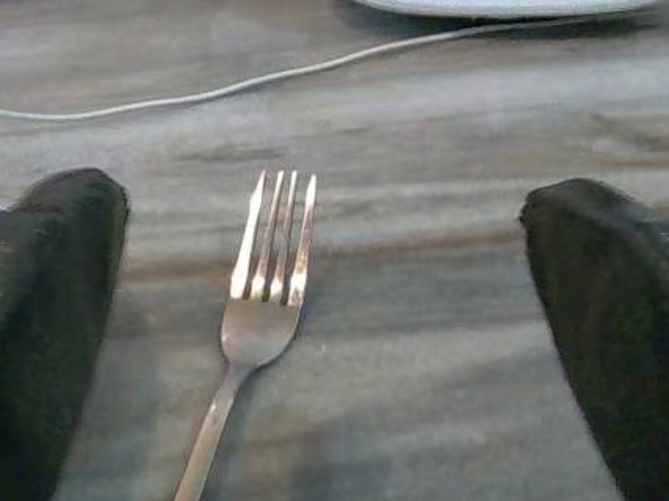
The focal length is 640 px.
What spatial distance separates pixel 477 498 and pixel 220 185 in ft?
0.483

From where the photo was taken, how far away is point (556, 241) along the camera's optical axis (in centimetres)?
9.7

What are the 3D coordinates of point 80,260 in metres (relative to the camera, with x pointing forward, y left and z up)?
(0.079, 0.032, -0.001)

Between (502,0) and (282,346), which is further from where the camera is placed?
(502,0)

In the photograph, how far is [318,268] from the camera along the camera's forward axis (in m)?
0.205

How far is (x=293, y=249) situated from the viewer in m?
0.212

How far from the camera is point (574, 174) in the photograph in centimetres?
24.8

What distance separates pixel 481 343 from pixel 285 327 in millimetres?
54

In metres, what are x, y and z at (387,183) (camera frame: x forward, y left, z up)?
(0.244, -0.020, 0.026)

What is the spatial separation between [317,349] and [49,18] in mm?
361

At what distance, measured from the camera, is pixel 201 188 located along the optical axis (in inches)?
9.56

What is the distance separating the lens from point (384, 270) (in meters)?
0.205

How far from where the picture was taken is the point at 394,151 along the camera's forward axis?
263 millimetres

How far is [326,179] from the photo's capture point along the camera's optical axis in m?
0.247

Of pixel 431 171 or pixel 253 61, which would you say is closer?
pixel 431 171

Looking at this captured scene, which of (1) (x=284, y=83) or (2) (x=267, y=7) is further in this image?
(2) (x=267, y=7)

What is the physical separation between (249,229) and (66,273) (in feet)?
0.476

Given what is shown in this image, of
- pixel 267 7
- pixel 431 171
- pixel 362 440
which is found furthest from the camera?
pixel 267 7

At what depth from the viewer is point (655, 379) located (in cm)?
7.4

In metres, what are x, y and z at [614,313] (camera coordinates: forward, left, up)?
(0.082, -0.034, -0.008)

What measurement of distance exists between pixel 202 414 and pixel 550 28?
0.312 meters

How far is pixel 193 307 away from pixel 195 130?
11.7 centimetres

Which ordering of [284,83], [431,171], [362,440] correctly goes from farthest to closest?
[284,83], [431,171], [362,440]
